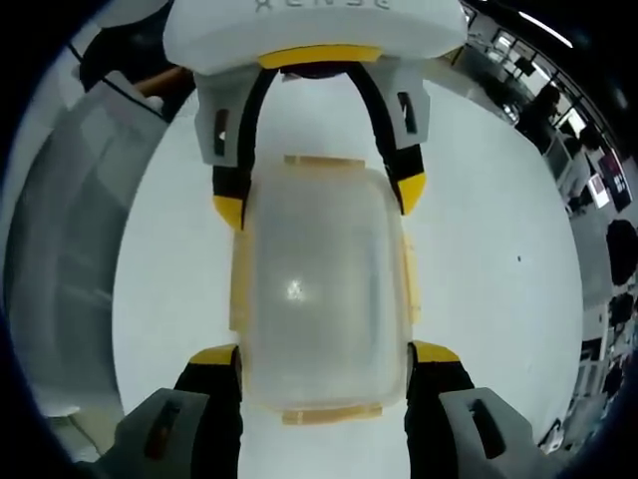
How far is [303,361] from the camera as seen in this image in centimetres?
13.4

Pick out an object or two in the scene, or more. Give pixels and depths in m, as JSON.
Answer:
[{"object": "container", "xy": [320, 285], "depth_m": 0.154}]

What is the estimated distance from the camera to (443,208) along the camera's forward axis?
240 mm

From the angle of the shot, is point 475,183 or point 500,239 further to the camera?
point 475,183

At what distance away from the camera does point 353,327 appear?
14.5cm

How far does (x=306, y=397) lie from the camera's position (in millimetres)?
123

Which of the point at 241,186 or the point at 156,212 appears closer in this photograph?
the point at 241,186

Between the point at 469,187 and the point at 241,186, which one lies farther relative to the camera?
the point at 469,187

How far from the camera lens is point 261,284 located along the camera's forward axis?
0.149 m

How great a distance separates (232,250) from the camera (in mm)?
190

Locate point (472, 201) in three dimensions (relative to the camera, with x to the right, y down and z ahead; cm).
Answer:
(22.7, -6.7, 25.6)

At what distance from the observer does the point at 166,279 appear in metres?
0.170

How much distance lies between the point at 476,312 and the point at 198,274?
0.315 metres

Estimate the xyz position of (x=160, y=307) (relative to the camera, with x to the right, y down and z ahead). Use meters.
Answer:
(-0.163, 0.063, 0.160)

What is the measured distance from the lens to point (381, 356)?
138mm

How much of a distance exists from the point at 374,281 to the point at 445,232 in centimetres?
14.0

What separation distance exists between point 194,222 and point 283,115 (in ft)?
0.628

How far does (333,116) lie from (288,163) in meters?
0.156
